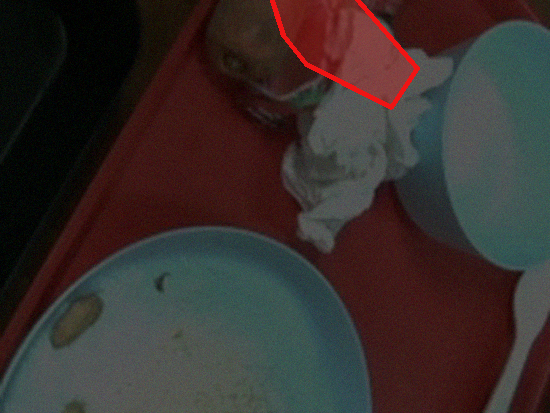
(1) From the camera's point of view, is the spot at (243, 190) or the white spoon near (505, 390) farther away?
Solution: The more distant is the white spoon near (505, 390).
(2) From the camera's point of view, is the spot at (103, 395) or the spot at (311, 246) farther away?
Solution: I think the spot at (311, 246).
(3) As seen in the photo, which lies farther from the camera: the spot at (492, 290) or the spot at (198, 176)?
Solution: Looks like the spot at (492, 290).
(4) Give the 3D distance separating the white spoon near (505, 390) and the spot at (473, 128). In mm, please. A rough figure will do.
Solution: Just about 144 mm.
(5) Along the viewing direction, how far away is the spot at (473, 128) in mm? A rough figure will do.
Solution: 459 mm.
